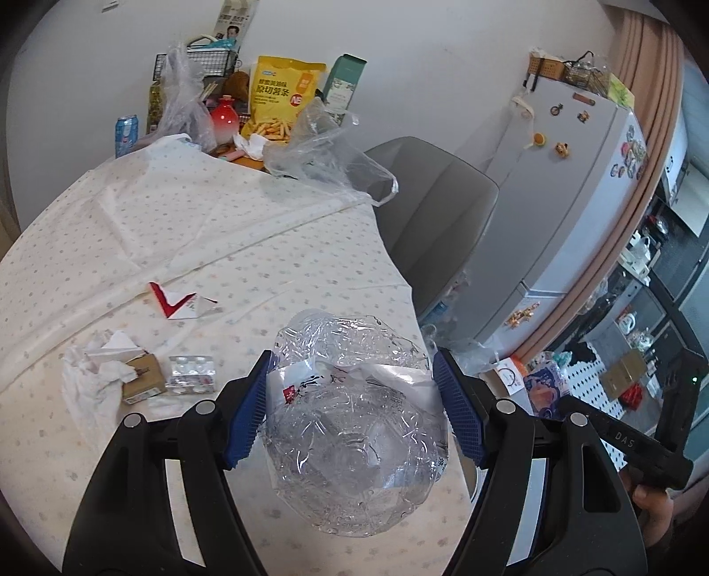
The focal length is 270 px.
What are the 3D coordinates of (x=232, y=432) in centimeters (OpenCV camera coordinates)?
(-3.5, 4.3, 6.5)

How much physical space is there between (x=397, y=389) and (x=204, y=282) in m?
0.266

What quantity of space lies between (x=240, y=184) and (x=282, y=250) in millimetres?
207

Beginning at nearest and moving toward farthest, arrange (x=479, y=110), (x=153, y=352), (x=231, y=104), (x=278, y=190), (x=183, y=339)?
(x=153, y=352), (x=183, y=339), (x=278, y=190), (x=231, y=104), (x=479, y=110)

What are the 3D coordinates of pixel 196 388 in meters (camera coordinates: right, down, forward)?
(-0.124, 0.082, 0.176)

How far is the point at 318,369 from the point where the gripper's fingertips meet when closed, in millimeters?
32

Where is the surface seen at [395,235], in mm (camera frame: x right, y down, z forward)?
(126, -147, 817)

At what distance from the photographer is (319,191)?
542 millimetres

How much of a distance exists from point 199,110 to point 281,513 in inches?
29.99

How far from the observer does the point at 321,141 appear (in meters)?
0.375

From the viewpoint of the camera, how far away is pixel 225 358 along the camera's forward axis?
0.226 m

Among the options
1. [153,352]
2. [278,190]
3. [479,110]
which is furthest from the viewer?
[479,110]

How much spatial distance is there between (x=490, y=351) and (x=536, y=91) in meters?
1.147

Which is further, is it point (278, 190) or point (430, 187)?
point (430, 187)

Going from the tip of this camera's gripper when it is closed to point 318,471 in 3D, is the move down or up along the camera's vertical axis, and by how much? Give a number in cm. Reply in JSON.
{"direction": "down", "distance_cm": 3.2}

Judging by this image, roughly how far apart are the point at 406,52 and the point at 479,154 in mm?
574

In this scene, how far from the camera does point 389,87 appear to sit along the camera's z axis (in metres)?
0.814

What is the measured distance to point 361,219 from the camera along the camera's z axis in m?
0.517

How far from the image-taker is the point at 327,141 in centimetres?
38.0

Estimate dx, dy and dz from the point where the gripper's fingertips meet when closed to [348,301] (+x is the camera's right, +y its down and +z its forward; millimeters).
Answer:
(-6, -12, 206)

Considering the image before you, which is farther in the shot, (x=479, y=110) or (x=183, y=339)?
(x=479, y=110)

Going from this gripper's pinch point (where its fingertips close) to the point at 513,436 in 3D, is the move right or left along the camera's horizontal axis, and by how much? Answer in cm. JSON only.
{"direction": "right", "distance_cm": 4.4}

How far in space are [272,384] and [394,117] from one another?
106.9cm

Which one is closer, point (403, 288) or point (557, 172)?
point (403, 288)

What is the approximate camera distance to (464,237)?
0.623m

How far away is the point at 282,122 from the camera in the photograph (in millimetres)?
649

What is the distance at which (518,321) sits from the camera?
105.2 cm
